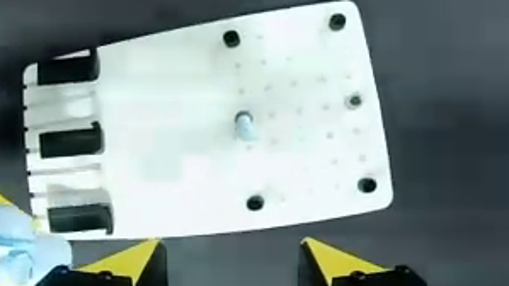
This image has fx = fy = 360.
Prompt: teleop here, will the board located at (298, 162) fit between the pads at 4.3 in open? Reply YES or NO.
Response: NO.

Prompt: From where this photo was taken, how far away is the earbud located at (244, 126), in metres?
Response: Approximately 0.255 m.

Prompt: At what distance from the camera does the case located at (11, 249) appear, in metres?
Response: Approximately 0.136 m.

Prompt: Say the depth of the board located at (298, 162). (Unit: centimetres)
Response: Approximately 25.4 cm.

